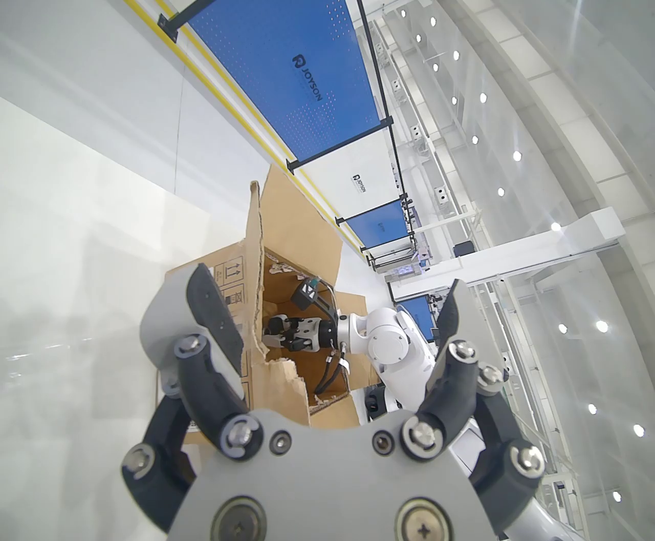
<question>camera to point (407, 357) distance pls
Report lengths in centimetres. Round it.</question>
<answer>46 cm, roughly.</answer>
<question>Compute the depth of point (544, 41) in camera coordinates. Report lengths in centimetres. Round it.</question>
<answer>546 cm, roughly.</answer>
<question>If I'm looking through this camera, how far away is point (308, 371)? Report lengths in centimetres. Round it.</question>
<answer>About 55 cm.</answer>
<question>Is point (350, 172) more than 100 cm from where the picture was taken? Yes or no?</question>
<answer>Yes</answer>
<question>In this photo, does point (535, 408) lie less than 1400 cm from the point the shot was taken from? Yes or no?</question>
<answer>Yes</answer>
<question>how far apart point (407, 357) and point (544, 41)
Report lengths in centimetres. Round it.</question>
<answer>Straight line: 942 cm.</answer>
